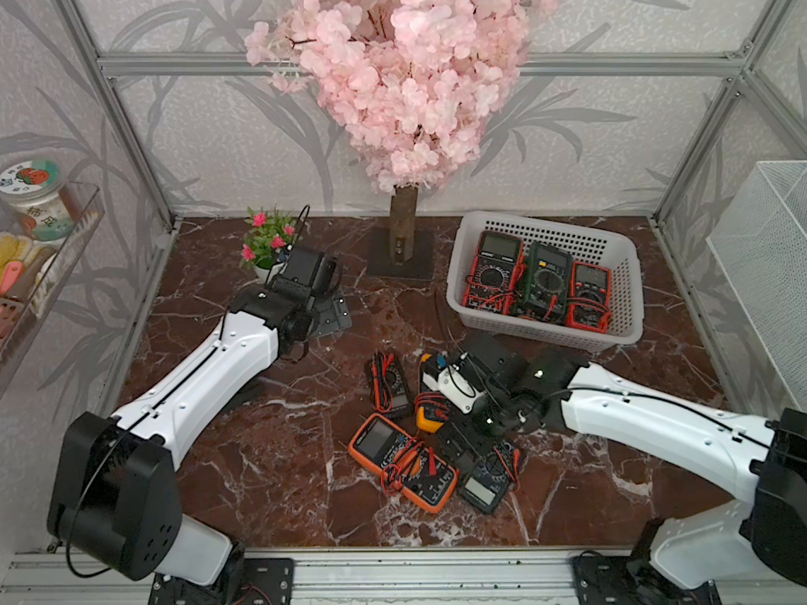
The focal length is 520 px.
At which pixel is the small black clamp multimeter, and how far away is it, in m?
(389, 390), 0.906 m
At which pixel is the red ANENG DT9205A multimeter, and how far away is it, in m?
(494, 281), 1.003 m
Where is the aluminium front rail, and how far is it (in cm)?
(356, 580), 76.6 cm
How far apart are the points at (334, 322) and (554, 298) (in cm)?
43.6
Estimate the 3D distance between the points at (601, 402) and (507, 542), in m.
0.389
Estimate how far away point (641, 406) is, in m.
0.512
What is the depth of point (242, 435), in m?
0.902
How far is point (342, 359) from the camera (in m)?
0.994
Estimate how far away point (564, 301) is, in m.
1.000
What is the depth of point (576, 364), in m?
0.577
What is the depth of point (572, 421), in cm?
55.7
